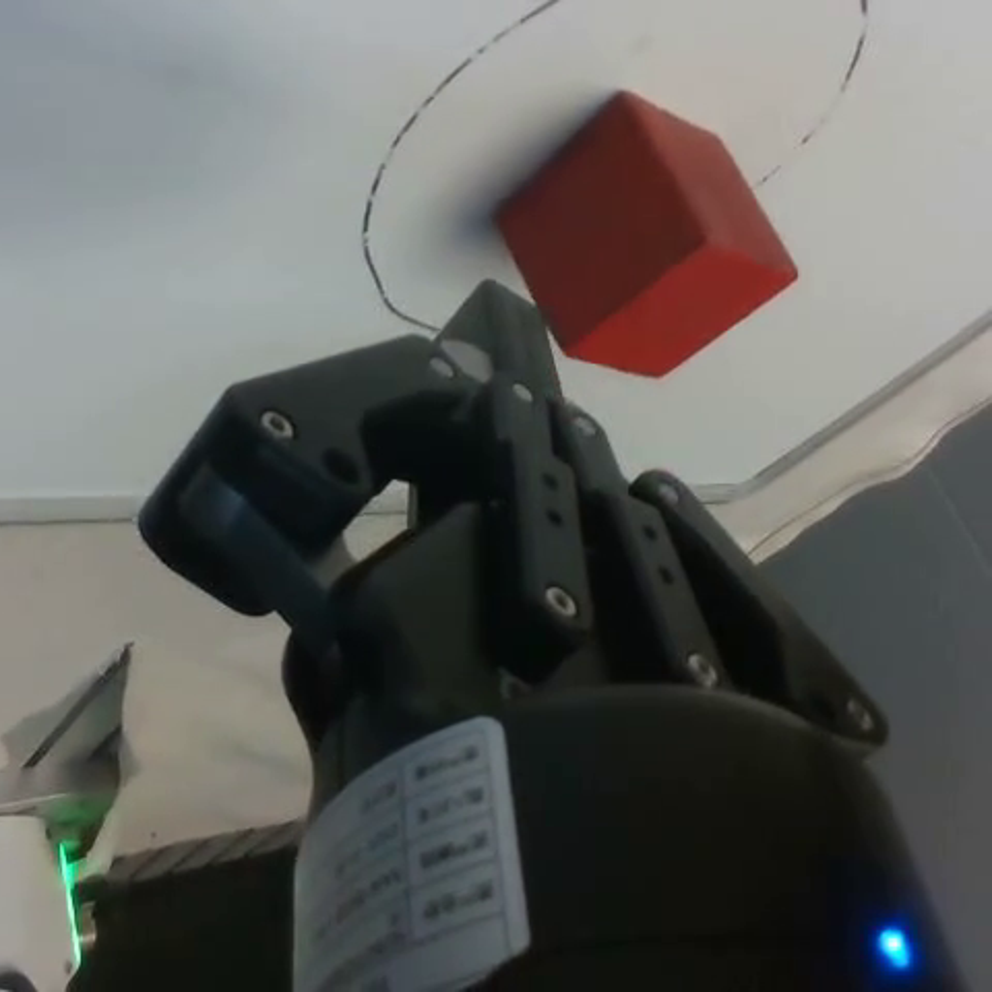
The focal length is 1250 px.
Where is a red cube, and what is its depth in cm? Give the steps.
Position in the image: (645, 246)
Edge pixels: (569, 141), (710, 342)
Size in the image = sqrt((710 - 569)^2 + (342 - 141)^2) = 246 px
True size ≈ 6.8 cm
Depth = focal length * true size / size in the image = 1250 * 6.8 / 246 = 34.6 cm
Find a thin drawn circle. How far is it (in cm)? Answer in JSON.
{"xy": [383, 170], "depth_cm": 32.5}
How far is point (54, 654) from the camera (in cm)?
57.4
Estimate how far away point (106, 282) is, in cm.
33.2
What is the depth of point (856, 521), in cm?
112.2
